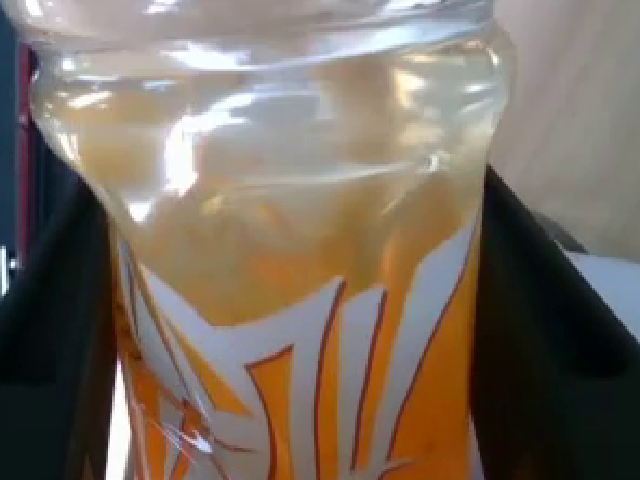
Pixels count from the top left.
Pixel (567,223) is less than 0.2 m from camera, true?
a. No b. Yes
a.
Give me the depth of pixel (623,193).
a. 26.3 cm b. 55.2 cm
a.
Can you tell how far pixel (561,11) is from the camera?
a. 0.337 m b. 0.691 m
a.
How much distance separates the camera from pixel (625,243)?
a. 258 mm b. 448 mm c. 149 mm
a.
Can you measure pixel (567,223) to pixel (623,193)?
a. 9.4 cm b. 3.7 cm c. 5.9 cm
b.
